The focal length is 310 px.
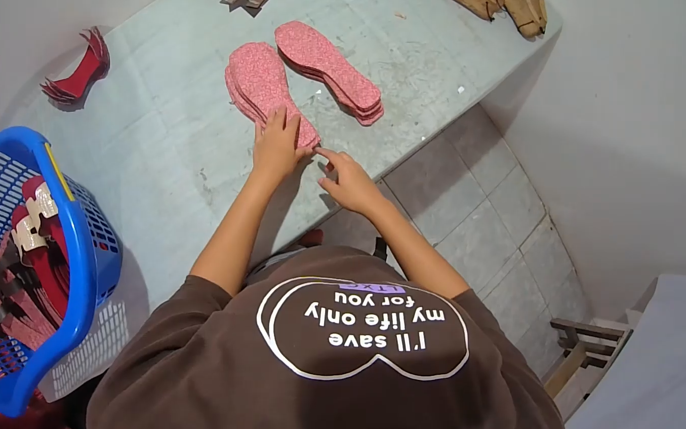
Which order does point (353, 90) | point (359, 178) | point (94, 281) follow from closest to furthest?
1. point (94, 281)
2. point (359, 178)
3. point (353, 90)

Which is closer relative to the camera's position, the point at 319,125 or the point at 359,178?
the point at 359,178

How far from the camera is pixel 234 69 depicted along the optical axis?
1.728ft

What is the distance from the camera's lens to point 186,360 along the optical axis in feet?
0.563

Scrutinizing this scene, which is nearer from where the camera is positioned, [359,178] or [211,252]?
[211,252]

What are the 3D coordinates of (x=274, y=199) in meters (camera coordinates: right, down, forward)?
(-0.127, -0.027, 0.570)

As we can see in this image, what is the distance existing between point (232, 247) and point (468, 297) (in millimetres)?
318

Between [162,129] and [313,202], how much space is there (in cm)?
34.0

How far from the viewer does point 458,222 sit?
1.400 metres

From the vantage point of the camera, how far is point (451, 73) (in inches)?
24.82

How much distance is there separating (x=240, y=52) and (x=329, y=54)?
0.180 metres

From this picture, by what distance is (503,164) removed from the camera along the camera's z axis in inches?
57.01

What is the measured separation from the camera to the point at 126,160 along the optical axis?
1.665 ft

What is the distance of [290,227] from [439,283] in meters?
0.285

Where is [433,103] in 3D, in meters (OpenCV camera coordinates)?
(0.197, -0.234, 0.620)

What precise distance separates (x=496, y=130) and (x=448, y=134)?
315 millimetres

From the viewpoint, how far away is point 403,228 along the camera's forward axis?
435mm

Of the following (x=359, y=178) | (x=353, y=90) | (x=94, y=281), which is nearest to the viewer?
(x=94, y=281)

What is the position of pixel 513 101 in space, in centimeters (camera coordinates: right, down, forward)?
(84.2, -52.3, 128.6)

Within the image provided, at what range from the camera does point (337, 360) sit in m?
0.194

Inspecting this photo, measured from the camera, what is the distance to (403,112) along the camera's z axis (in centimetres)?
60.9

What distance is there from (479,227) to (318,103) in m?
1.126
